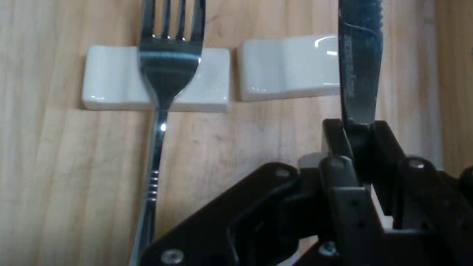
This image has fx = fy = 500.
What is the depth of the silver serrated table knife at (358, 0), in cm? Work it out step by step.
Real size ≈ 1.4 cm
Edge pixels: (339, 0), (380, 0)
Size in the image = 380 - 339 = 41 px
Distance = focal length · real size / size in the image = 500 · 1.4 / 41 = 17.1 cm
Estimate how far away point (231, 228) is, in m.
0.111
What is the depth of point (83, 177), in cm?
25.7
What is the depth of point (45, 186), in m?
0.254
